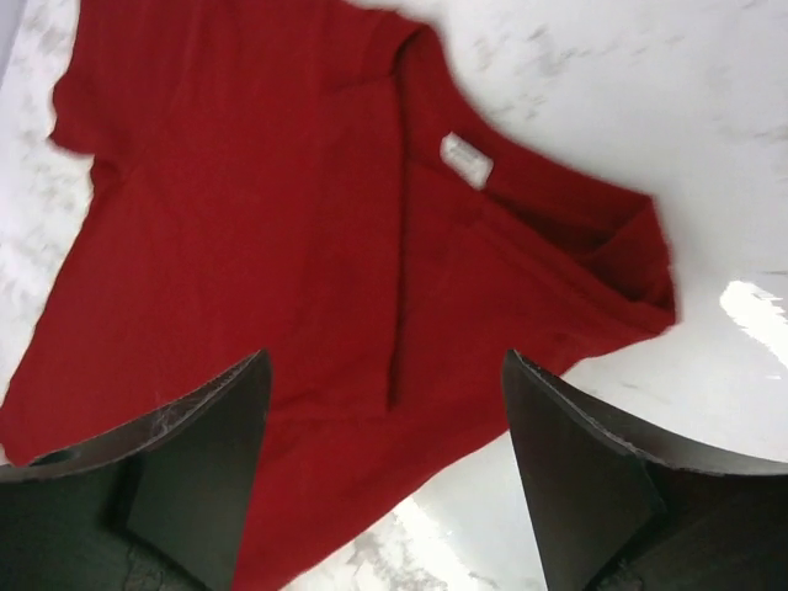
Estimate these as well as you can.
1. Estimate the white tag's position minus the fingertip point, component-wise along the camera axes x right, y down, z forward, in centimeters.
(4.2, -8.9, 9.7)
